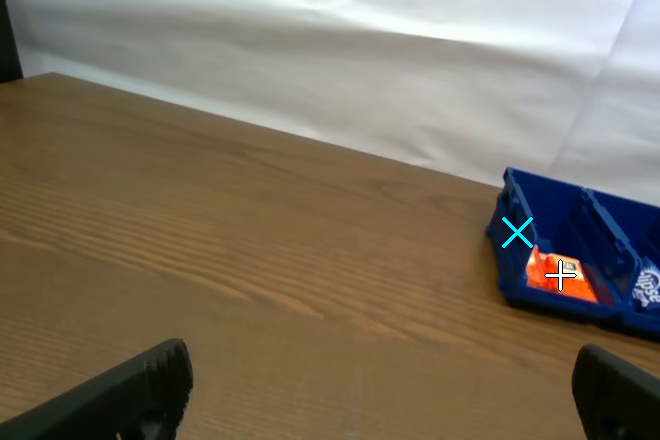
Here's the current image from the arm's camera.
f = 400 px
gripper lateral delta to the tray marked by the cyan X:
Right: 12.3 centimeters
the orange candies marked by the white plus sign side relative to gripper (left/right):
Right
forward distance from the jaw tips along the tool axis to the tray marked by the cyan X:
28.0 centimeters
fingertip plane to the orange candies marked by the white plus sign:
26.1 centimeters
